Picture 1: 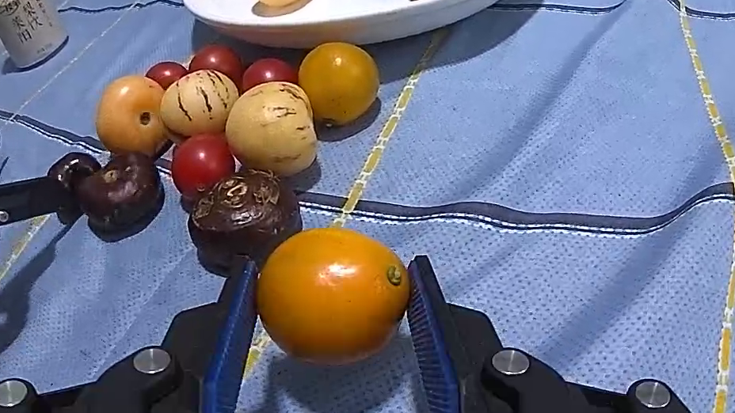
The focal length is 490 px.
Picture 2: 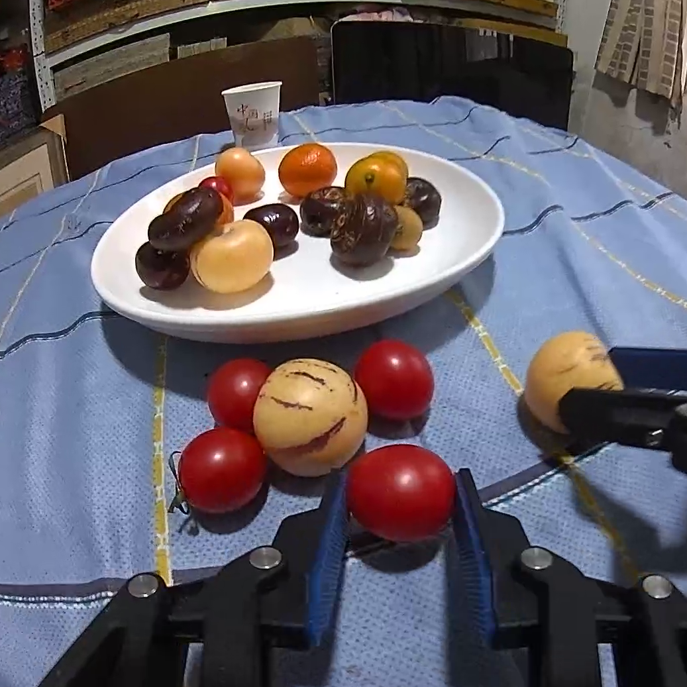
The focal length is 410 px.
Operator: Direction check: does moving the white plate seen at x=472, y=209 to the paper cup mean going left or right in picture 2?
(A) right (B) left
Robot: B
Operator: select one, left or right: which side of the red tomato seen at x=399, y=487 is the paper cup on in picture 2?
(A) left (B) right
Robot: A
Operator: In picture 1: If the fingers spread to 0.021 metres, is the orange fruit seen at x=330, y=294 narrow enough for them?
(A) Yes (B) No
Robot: B
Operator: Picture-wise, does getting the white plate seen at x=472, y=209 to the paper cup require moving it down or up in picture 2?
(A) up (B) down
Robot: A
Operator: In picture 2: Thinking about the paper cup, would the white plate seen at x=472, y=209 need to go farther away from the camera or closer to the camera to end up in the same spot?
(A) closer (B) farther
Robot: B
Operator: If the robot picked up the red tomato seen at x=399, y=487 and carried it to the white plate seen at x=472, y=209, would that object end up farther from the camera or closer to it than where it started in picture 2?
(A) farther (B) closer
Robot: A
